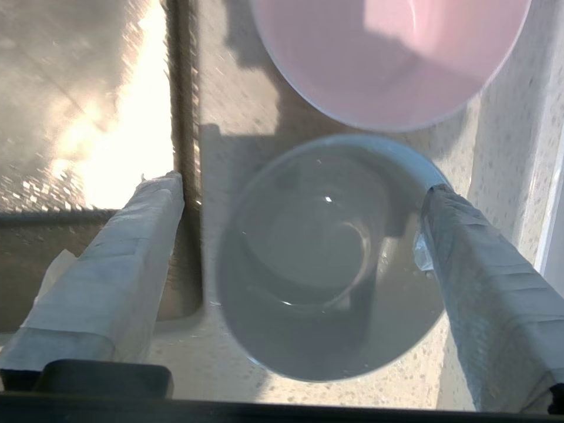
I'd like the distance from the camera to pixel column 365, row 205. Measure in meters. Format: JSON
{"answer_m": 0.240}
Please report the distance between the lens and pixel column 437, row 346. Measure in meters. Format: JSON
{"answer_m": 0.261}
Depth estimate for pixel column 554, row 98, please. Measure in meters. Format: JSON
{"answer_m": 0.215}
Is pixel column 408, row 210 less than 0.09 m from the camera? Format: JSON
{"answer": false}
